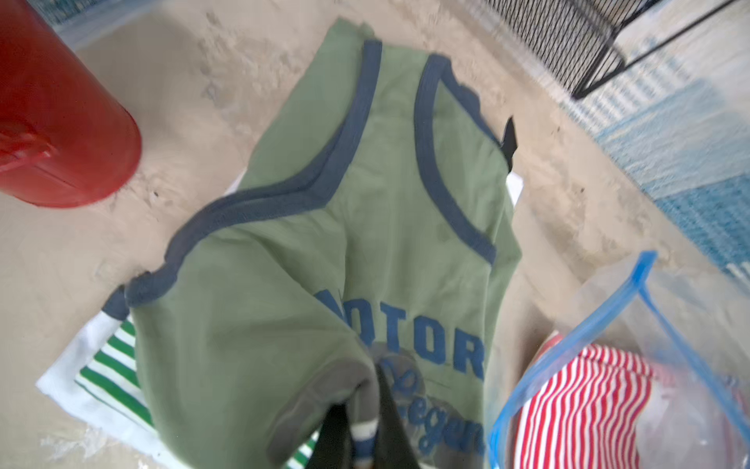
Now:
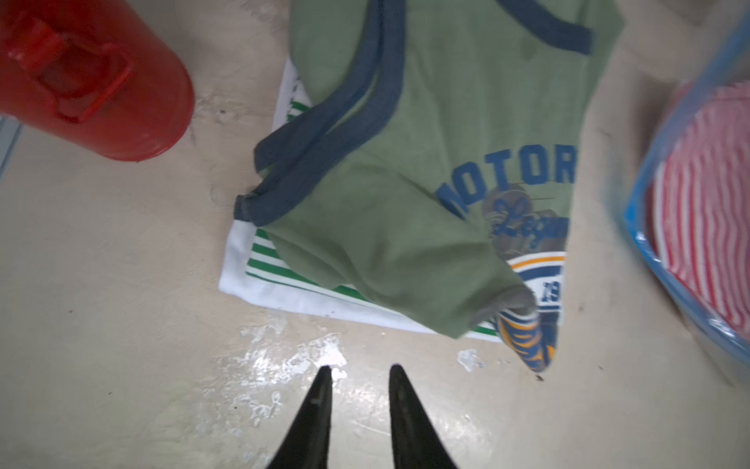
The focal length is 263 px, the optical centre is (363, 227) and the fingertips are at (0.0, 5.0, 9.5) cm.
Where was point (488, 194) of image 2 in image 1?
[375, 344]
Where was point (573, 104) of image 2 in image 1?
[478, 298]
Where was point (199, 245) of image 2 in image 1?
[53, 318]
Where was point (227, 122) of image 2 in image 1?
[155, 205]
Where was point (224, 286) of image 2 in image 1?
[43, 384]
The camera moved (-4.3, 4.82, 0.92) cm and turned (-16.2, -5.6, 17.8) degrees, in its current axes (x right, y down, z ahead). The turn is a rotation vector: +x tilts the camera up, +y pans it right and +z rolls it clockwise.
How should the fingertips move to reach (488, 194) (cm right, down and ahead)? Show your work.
In image 1: (375, 344)
Lens distortion: small, but non-square pixels can throw off triangulation
Depth ≈ 18.7 cm
Right of the camera ≈ 9.0 cm
Down from the camera ≈ -2.2 cm
Offset = (right, down, depth) − fingertips = (9.0, -2.2, 18.7) − (0.0, 5.0, 9.5) = (9.0, -7.2, 9.2) cm
Is that point where the fingertips would close? no
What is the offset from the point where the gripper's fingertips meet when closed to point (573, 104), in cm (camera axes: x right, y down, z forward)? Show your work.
In image 1: (478, 298)
Lens distortion: small, but non-square pixels can throw off triangulation
Depth ≈ 19.2 cm
Right of the camera ≈ 15.5 cm
Down from the camera ≈ -8.5 cm
Offset = (right, down, depth) − fingertips = (15.5, -8.5, 19.2) − (0.0, 5.0, 9.5) = (15.5, -13.5, 9.7) cm
Is that point where the fingertips would close? no
